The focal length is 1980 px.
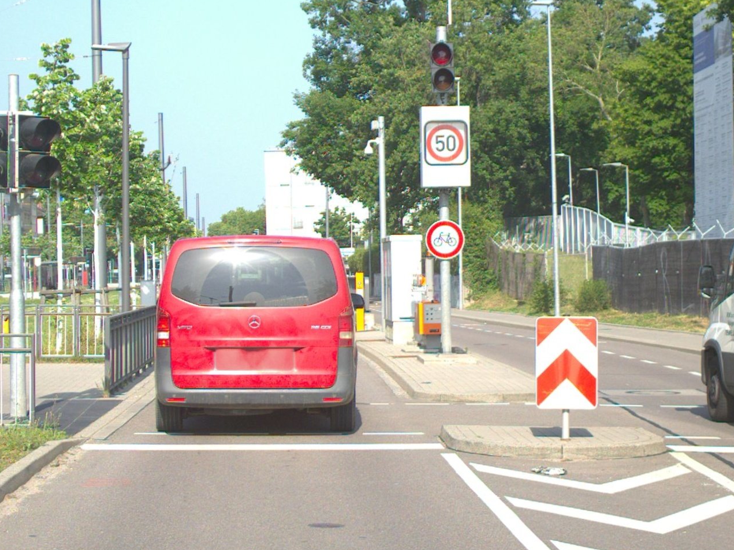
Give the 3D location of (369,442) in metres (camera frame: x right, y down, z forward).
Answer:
(0.03, 1.49, 17.71)

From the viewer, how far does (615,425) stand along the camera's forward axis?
790 inches

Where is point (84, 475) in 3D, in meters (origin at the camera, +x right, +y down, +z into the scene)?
(-2.11, 1.49, 14.66)

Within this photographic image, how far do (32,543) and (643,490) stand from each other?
488cm

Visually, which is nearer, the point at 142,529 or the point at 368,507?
the point at 142,529

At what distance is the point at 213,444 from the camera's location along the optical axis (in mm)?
17477

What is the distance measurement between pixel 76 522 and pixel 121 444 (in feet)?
17.6

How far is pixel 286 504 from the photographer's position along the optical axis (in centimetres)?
1304

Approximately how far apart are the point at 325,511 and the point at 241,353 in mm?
4691

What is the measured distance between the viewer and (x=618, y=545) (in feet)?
36.9

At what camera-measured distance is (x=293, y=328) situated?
17.4m

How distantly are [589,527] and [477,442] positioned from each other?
481 cm

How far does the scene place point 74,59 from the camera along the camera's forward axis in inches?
1396

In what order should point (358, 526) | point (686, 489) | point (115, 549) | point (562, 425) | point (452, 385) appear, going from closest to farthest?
point (115, 549) → point (358, 526) → point (686, 489) → point (562, 425) → point (452, 385)

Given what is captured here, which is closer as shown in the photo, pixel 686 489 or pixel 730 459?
pixel 686 489

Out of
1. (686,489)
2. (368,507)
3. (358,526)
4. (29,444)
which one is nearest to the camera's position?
(358,526)

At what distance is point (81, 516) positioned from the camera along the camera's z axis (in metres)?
12.2

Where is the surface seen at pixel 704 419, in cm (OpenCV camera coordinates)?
(358, 152, 2109)

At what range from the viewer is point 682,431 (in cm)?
1938

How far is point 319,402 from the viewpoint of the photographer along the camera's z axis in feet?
56.7

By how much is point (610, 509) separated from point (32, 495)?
386cm

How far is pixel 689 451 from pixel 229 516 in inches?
236

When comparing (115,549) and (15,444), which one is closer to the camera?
(115,549)
